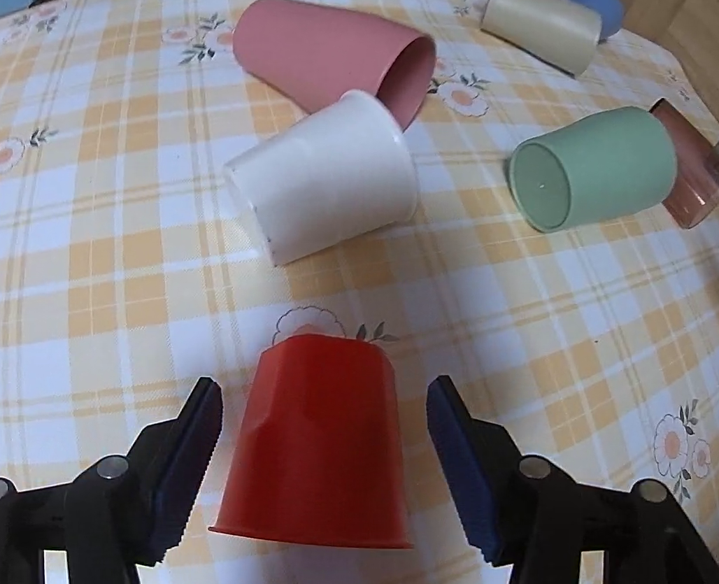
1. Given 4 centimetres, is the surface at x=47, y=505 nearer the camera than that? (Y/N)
N
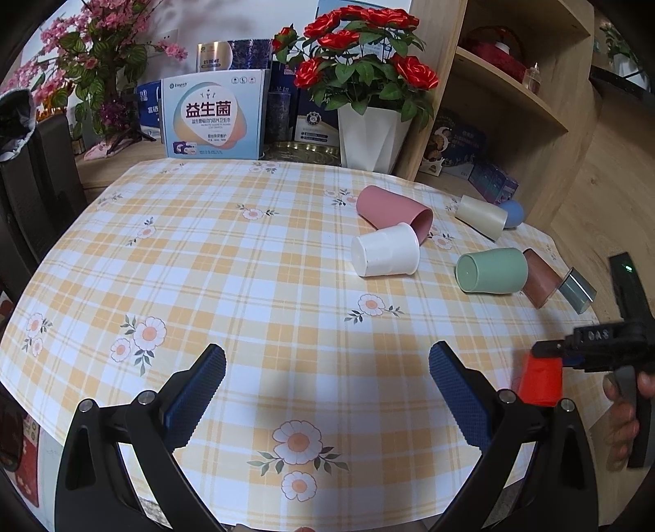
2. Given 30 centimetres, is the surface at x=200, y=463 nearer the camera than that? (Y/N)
Y
